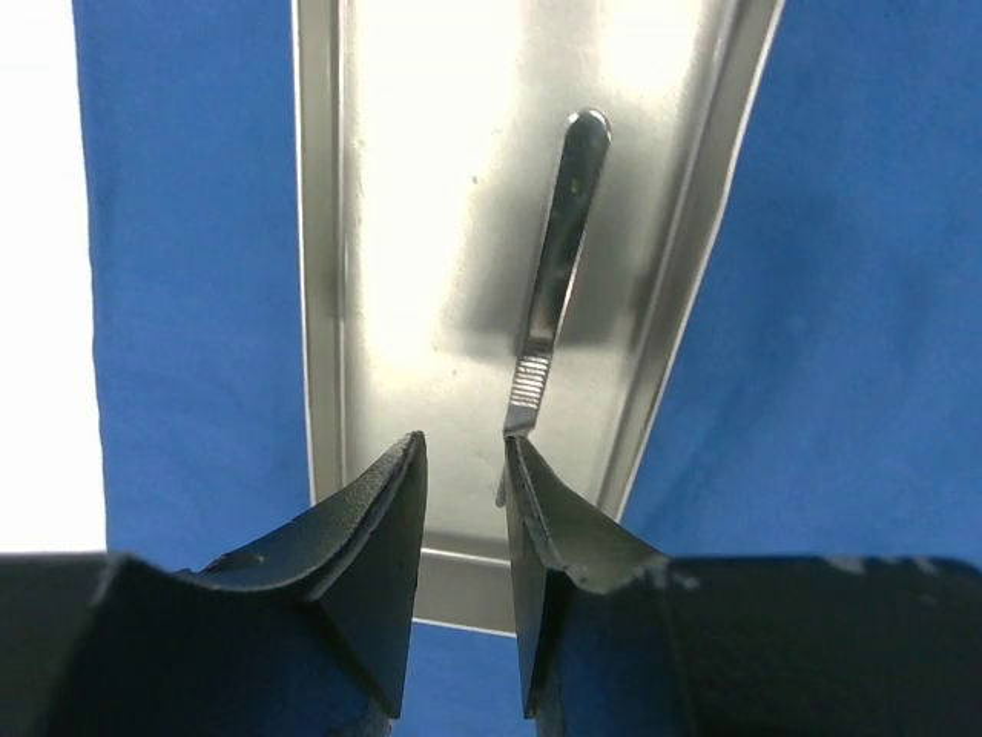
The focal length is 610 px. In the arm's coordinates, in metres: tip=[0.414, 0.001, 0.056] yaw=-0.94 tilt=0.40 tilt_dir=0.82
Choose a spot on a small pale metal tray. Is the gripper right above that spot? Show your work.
Small pale metal tray: at (438, 103)
Spot straight below the gripper: (483, 372)
Error right in the picture ≈ -0.011 m
Error up in the picture ≈ 0.075 m
Picture right, in the arm's axes = (cos(yaw), sin(yaw)) = (cos(-0.94), sin(-0.94)) = (0.590, -0.808)
Picture up, in the arm's axes = (-sin(yaw), cos(yaw)) = (0.808, 0.590)
Move = error right * picture right + error up * picture up = -0.011 * (0.590, -0.808) + 0.075 * (0.808, 0.590) = (0.054, 0.053) m
New position = tip + move = (0.414, 0.001) + (0.054, 0.053) = (0.468, 0.054) m
Length of the move = sqrt(0.054^2 + 0.053^2) = 0.076 m
Lined up (within 0.02 m)? 0.076 >= 0.02, so no
